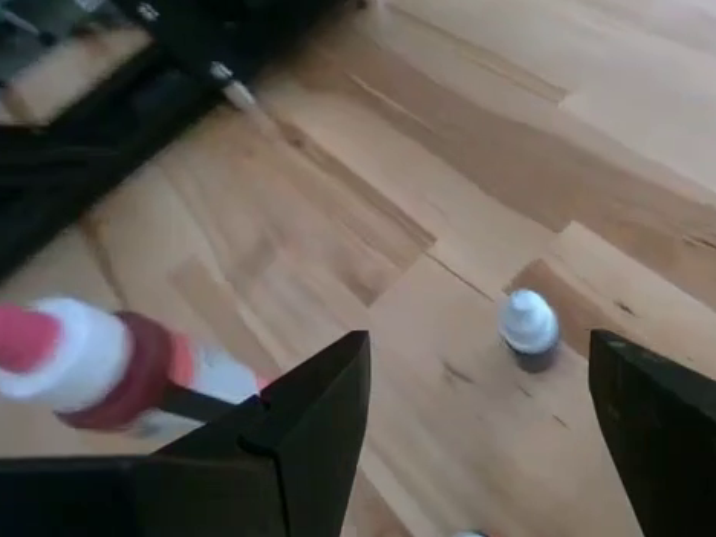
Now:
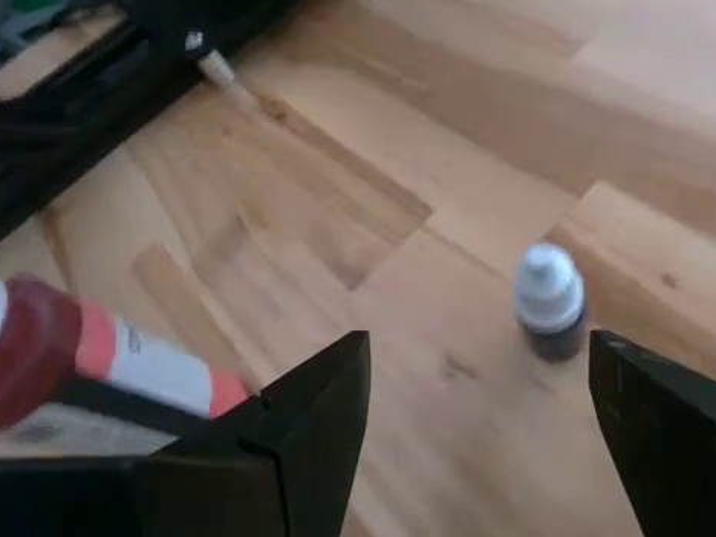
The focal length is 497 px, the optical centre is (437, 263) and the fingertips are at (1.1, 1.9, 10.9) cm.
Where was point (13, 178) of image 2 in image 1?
[59, 192]
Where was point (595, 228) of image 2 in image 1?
[569, 262]
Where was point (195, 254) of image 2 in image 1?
[226, 268]
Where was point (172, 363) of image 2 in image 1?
[232, 373]
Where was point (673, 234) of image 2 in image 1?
[631, 270]
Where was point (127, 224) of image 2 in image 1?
[164, 237]
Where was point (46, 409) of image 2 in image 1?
[148, 414]
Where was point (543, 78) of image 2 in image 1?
[535, 124]
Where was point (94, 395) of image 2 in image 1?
[181, 403]
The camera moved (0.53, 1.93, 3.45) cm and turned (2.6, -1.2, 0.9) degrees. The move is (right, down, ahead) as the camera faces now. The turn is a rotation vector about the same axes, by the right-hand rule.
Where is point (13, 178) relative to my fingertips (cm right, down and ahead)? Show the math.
Same point in image 1: (59, 192)
Lens distortion: small
With the camera's turn undone = (59, 192) rotated by (-2.6, 1.2, -0.9) degrees = (76, 222)
Disparity in x = 76 - 13 = 63 px
Pixels from centre = 76 - 437 = -361 px
Depth = (focal length * move right - pixels from centre * move ahead) / disparity = (497 * 0.53 - (-361) * 3.45) / 63 = (263.41 - (-1245.45)) / 63 = 1508.86 / 63 = 24.0 cm
Right of the camera ~ -20.8 cm
Down from the camera ~ -4.2 cm
From the fingertips = (right, down, depth) - fingertips = (-20.8, -4.2, 24.0) - (1.1, 1.9, 10.9) = (-21.9, -6.1, 13.1) cm
Would closing now pinch that exact spot? no
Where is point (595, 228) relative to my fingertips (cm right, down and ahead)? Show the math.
Same point in image 1: (569, 262)
Lens distortion: small
With the camera's turn undone = (569, 262) rotated by (-2.6, 1.2, -0.9) degrees = (580, 282)
Disparity in y = 282 - 228 = 54 px
Pixels from centre = 282 - 263 = 19 px
Depth = (focal length * move down - pixels from centre * move ahead) / disparity = (497 * 1.93 - 19 * 3.45) / 54 = (959.21 - 65.55) / 54 = 893.66 / 54 = 16.5 cm
Right of the camera = (x - centre x) * depth / focal length = (595 - 437) * 16.5 / 497 = 5.2 cm
Down from the camera = (y - centre y) * depth / focal length = (228 - 263) * 16.5 / 497 = -1.2 cm
From the fingertips = (right, down, depth) - fingertips = (5.2, -1.2, 16.5) - (1.1, 1.9, 10.9) = (4.1, -3.1, 5.6) cm
Would closing now pinch that exact spot? no
